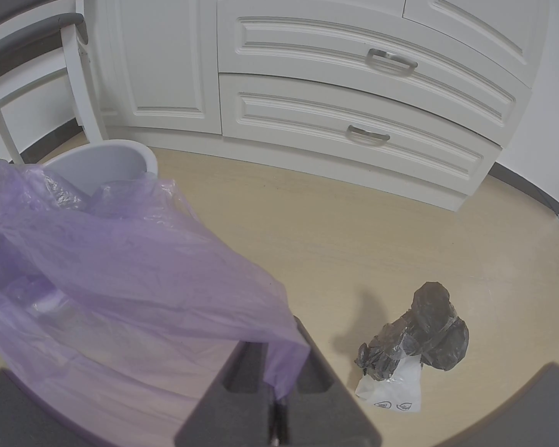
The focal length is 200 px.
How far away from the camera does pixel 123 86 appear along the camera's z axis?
1.502 feet

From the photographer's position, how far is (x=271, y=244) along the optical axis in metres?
0.41

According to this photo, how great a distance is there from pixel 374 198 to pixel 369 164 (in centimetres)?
9.7

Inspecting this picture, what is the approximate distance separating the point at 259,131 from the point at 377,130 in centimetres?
31.1

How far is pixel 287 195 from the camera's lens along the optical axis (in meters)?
0.52

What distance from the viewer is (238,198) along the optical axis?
0.49 m

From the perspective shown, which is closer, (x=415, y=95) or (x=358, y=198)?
(x=415, y=95)

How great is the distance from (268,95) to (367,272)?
0.47 meters

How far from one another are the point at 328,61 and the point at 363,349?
52.3 cm

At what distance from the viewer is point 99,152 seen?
0.18m

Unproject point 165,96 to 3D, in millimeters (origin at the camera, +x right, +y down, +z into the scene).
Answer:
(-343, -380, 475)

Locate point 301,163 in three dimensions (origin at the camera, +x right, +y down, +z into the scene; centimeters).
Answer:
(6.4, -17.6, 56.4)

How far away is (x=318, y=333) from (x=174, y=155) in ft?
2.18

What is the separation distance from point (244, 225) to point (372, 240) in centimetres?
29.5

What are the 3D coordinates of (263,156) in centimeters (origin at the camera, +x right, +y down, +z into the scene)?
(-4.8, -20.2, 57.5)

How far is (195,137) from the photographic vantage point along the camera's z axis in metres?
0.57

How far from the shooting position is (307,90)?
407 mm

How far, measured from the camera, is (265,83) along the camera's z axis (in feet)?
1.35

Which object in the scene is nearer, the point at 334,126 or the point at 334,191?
the point at 334,126

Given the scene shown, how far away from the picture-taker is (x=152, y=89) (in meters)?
0.46

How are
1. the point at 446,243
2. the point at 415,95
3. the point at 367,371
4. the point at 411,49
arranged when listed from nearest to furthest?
the point at 367,371 → the point at 411,49 → the point at 415,95 → the point at 446,243

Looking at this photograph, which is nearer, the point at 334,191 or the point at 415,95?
the point at 415,95

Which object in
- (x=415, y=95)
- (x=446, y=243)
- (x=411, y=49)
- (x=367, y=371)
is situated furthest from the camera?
(x=446, y=243)
